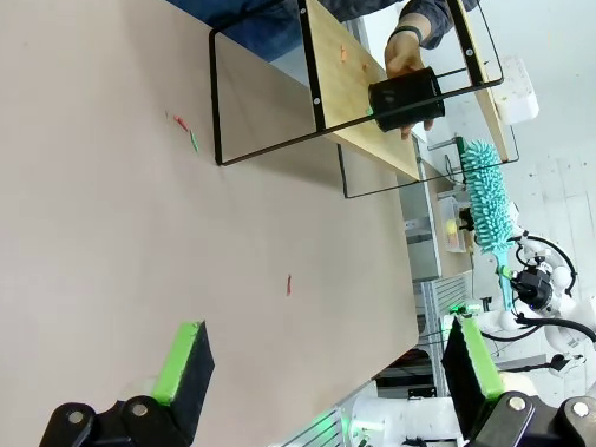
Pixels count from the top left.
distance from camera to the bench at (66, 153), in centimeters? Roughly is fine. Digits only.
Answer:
35
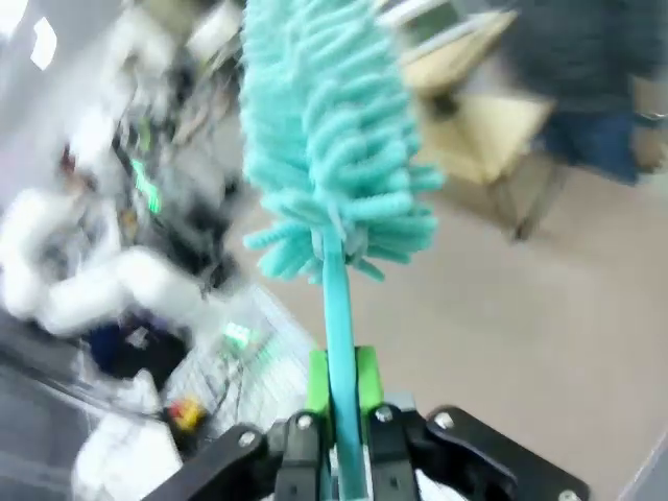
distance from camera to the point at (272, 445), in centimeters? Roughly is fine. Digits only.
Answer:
10
